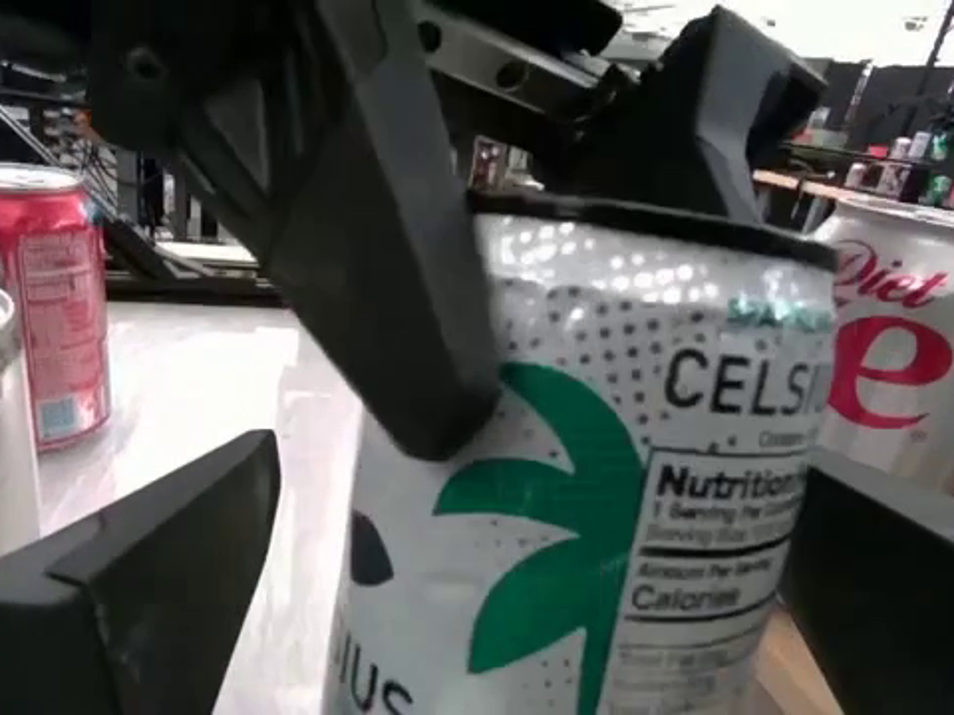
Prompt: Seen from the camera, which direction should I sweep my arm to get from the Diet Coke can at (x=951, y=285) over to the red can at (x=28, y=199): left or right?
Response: left

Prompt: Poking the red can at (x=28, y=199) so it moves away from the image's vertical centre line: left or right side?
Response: right

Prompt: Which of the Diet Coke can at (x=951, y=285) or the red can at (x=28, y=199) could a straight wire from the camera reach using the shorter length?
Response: the Diet Coke can

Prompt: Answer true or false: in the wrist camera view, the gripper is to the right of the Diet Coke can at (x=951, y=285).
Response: false

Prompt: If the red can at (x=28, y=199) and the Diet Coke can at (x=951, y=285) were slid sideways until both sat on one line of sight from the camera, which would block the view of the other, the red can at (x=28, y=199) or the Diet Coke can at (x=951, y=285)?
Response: the Diet Coke can

